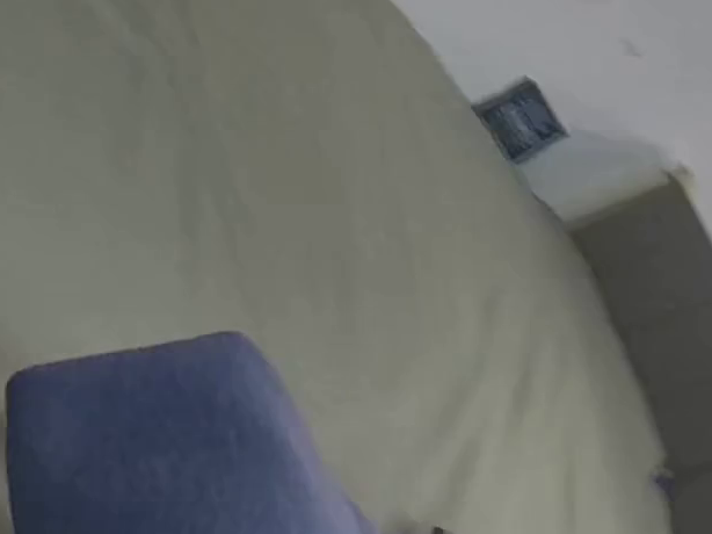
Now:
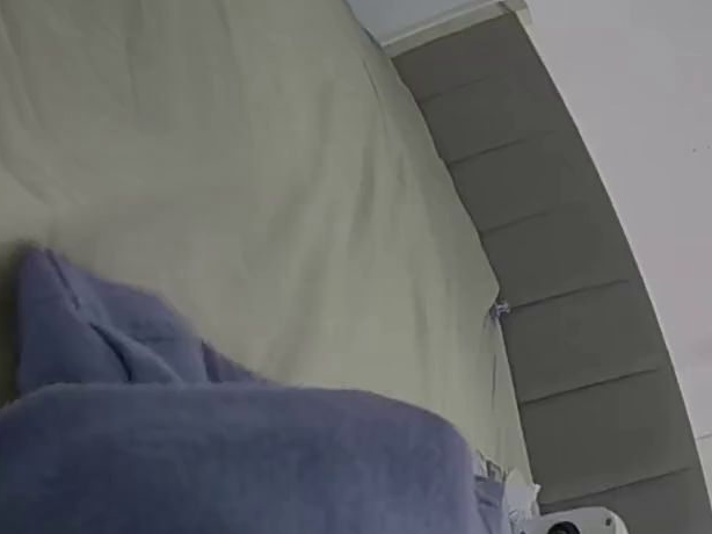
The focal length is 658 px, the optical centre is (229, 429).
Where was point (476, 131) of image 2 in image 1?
[645, 301]
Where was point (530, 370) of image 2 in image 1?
[685, 532]
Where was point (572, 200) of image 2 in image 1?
out of view
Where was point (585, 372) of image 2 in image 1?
out of view
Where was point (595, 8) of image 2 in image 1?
out of view
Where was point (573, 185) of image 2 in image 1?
out of view
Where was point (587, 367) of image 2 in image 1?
out of view
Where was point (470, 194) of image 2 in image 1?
[638, 362]
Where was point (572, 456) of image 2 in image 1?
out of view
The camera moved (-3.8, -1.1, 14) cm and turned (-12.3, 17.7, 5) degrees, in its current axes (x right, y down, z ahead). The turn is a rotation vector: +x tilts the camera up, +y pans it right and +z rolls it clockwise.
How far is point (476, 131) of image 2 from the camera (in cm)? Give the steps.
In image 1: (645, 301)
Lens distortion: too large to triangulate
Depth by eye ~ 111.4 cm
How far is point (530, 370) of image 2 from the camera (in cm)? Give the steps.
In image 1: (685, 532)
Lens distortion: too large to triangulate
Depth by eye ~ 101.5 cm
